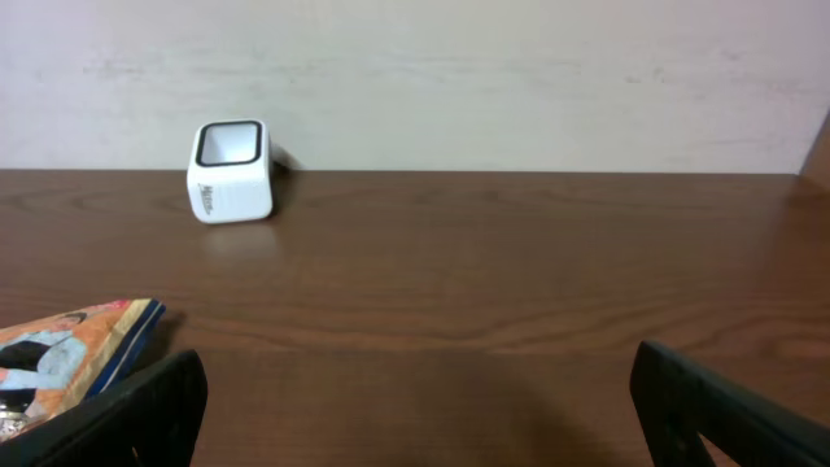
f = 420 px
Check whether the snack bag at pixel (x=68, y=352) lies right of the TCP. nope
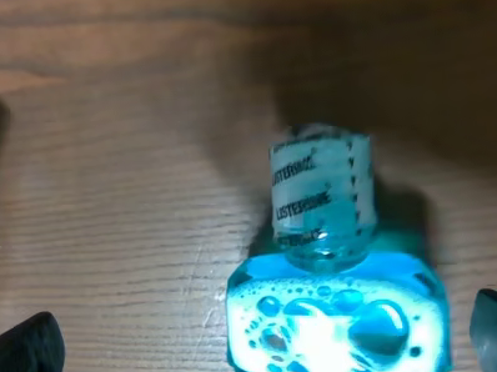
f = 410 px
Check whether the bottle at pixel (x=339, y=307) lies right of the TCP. yep
